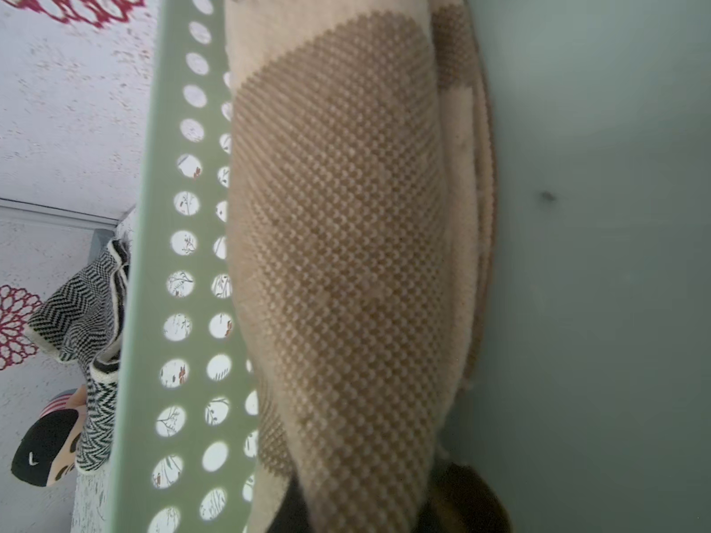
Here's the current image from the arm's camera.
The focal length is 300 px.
front-most of point [26, 102], point [320, 108]:
point [320, 108]
point [261, 227] camera range:
0.070 m
closest between point [53, 85] and point [574, 399]:
point [574, 399]
farther item, point [553, 398] vs point [140, 121]:
point [140, 121]
direct distance point [553, 398]–point [261, 227]:
0.090 m
